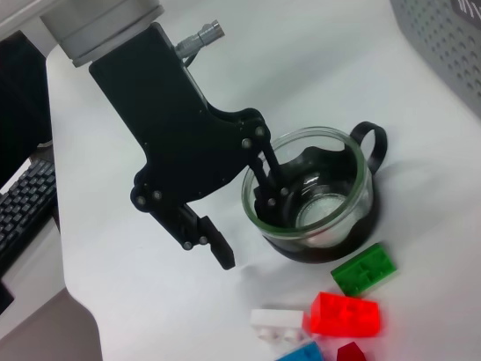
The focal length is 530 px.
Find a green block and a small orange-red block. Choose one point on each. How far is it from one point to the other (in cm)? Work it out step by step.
Green block: pixel (371, 266), depth ≈ 29.5 cm
Small orange-red block: pixel (338, 316), depth ≈ 27.9 cm
Difference across the image ≈ 3.1 cm
Depth difference = 29.5 − 27.9 = 1.6 cm
Distance = √(difference across the image² + depth difference²) = √(3.1² + 1.6²) = 3.5 cm
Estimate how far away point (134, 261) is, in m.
0.393
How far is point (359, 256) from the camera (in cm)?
29.7
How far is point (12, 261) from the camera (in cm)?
79.7
